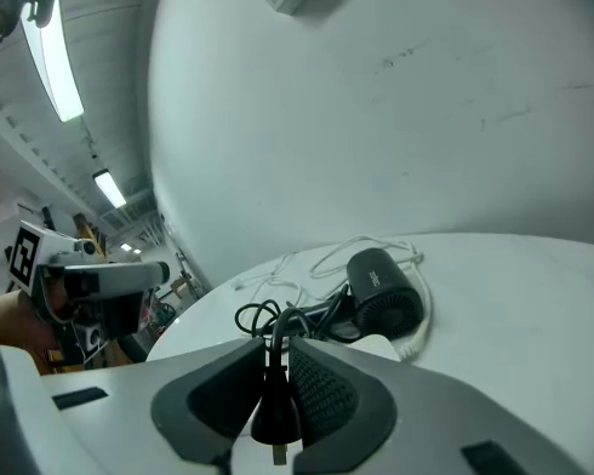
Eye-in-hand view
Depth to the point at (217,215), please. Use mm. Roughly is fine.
1034

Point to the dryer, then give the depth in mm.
(384,291), 170 millimeters

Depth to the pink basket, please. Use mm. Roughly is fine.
pink basket not found

